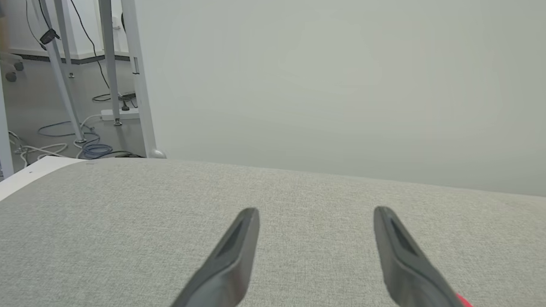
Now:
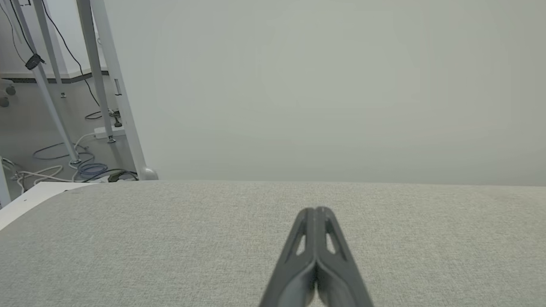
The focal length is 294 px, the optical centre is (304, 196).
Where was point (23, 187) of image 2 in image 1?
[26, 162]
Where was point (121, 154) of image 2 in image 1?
[126, 137]
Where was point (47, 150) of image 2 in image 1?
[52, 127]
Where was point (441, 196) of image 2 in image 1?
[454, 197]
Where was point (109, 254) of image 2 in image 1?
[126, 223]
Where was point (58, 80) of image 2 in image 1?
[68, 60]
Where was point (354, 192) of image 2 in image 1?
[369, 185]
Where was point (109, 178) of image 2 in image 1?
[115, 159]
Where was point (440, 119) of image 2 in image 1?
[454, 124]
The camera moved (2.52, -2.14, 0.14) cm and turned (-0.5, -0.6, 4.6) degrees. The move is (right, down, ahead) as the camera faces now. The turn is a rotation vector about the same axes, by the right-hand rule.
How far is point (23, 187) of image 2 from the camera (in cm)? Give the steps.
Same point in image 1: (26, 162)
Lens distortion: too large to triangulate
Depth ≈ 108.4 cm
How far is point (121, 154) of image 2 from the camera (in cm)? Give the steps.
Same point in image 1: (126, 137)
Lens distortion: small
Corrected for the turn = (126, 137) rotated by (0.5, 0.6, -4.6) degrees = (126, 149)
Parallax in x = 126 - 121 = 5 px, too small to triangulate
Depth ≈ 136.4 cm
